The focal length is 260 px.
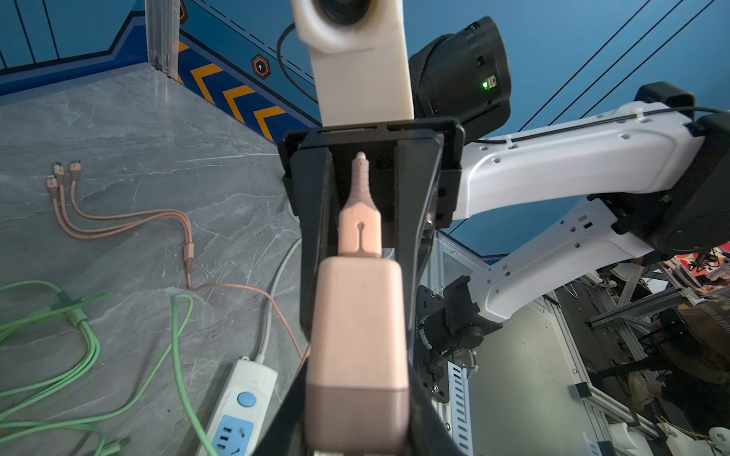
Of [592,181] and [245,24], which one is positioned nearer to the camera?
[592,181]

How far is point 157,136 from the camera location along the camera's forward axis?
46.1cm

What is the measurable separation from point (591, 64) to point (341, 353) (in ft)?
2.143

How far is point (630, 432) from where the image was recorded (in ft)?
2.101

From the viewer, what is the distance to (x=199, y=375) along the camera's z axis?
0.298m

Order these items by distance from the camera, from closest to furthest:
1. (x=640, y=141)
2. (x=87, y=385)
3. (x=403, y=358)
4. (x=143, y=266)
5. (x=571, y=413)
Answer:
(x=403, y=358), (x=640, y=141), (x=87, y=385), (x=143, y=266), (x=571, y=413)

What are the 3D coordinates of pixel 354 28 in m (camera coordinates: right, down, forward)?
(0.000, -0.069, 0.097)

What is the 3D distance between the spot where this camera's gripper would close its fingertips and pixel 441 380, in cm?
44.0

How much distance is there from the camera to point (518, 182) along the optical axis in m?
0.231

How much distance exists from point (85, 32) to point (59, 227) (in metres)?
0.368

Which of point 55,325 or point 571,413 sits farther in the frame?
point 571,413

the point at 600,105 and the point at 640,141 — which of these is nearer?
the point at 640,141

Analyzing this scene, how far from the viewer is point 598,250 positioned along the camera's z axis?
0.914 feet

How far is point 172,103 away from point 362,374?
2.145 ft

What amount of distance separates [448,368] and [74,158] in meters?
0.677

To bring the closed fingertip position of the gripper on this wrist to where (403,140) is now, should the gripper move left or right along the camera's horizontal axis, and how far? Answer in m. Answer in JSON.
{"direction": "right", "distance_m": 0.024}

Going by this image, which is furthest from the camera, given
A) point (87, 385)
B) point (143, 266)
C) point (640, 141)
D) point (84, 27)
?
point (84, 27)

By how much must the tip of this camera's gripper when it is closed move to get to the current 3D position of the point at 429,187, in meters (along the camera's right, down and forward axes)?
(0.032, -0.065, 0.015)

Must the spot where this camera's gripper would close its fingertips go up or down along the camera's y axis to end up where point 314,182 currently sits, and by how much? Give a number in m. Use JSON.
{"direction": "up", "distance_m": 0.068}

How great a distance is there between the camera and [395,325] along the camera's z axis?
0.230 ft

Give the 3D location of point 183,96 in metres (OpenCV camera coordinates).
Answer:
(-0.371, -0.254, 0.551)

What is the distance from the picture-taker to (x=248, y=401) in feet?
0.928

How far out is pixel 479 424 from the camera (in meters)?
0.445

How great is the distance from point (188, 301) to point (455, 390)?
458 millimetres

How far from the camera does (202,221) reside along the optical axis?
40.8 cm

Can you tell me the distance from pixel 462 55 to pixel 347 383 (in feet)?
0.652

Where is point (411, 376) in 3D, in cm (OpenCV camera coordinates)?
(1.8, 4.5, 8.0)
